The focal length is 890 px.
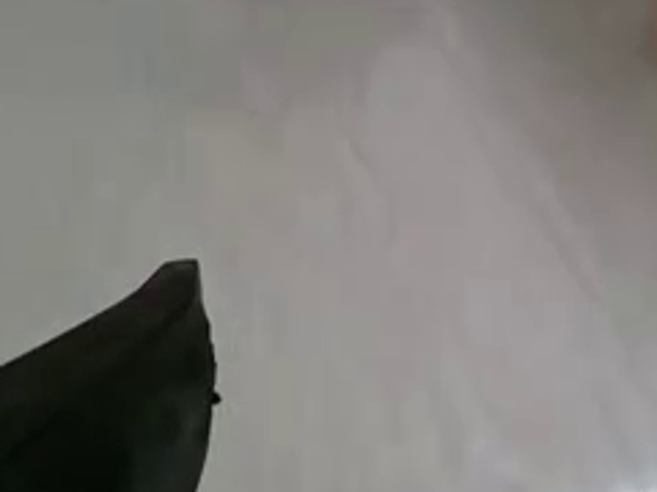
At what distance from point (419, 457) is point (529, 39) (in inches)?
5.68

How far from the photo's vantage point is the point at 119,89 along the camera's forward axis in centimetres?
31.3

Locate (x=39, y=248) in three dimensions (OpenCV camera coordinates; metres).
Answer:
(-0.087, 0.000, 0.284)

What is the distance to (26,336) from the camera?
26.9cm

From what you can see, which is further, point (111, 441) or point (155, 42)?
point (155, 42)

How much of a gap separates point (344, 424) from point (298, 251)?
5.5 cm

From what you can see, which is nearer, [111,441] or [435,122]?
[111,441]

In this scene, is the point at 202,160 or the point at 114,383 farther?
the point at 202,160

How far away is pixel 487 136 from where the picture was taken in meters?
0.274

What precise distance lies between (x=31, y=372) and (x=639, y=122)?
22.7cm

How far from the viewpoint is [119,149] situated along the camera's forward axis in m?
0.299

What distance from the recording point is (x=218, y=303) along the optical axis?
0.263 meters

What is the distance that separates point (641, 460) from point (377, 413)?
0.068 metres

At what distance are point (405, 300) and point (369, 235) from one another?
2.5 cm

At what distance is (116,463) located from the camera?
0.270 feet

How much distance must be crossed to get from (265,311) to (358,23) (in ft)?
0.370

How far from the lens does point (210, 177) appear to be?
0.286 metres

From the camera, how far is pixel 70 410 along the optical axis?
0.074m

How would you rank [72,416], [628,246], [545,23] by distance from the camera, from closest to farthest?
[72,416], [628,246], [545,23]

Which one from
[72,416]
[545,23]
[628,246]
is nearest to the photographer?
[72,416]

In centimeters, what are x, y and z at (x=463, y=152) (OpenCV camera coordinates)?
(4.2, -2.9, 27.3)

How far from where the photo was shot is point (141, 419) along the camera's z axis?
0.086m

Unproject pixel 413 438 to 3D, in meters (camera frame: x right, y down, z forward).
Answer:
(0.023, 0.049, 0.232)
